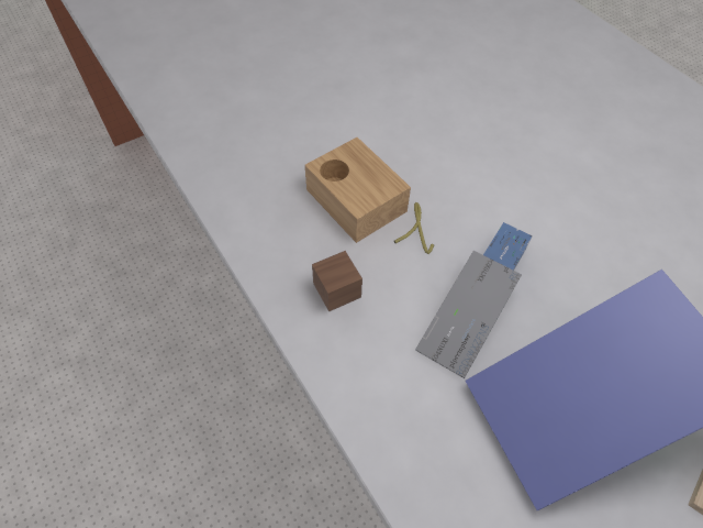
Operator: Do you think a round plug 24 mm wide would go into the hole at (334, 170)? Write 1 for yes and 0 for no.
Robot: 1
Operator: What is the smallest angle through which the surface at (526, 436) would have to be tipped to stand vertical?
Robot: ~63°
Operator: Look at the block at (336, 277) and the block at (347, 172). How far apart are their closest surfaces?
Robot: ~49 mm
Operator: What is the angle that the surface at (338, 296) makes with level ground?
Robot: ~90°
